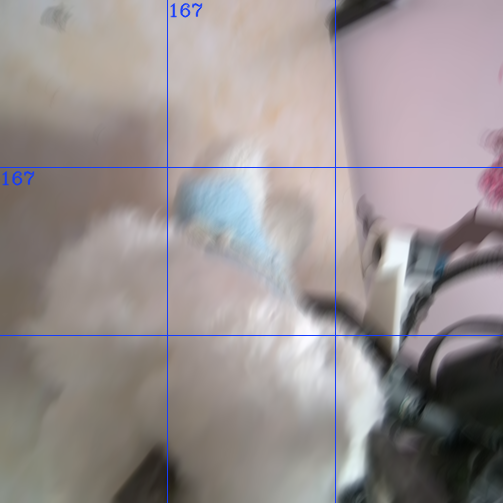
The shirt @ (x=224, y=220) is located 9.2 cm from the end effector's fingertips.
